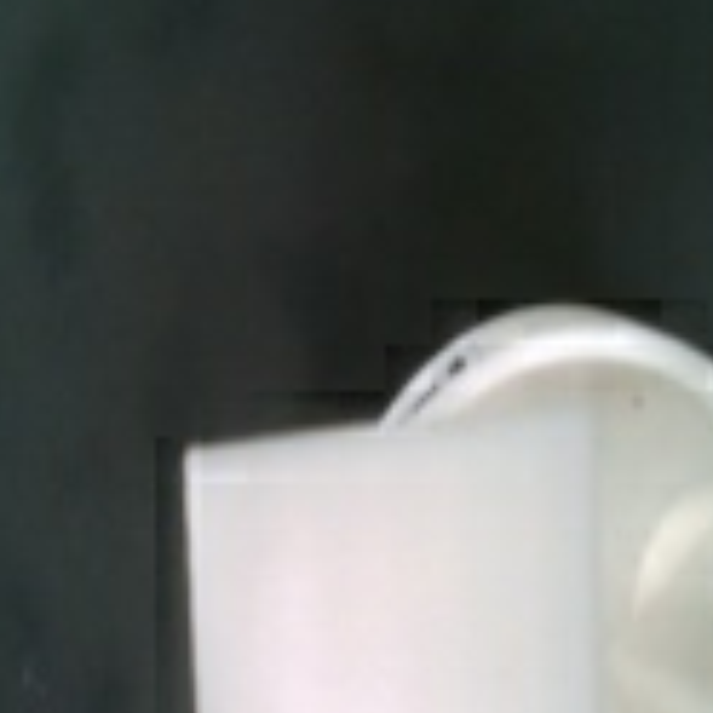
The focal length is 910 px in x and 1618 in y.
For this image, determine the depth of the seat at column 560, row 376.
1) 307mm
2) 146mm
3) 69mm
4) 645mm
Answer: 2
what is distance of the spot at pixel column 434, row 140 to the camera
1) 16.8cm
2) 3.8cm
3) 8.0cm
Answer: 1
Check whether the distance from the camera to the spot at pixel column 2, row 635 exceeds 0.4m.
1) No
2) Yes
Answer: 1
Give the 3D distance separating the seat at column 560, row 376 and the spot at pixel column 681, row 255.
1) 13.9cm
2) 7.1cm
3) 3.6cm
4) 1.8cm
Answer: 3
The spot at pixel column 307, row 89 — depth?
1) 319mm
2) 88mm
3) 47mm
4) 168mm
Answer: 4
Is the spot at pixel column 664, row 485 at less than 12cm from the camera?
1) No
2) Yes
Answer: 1
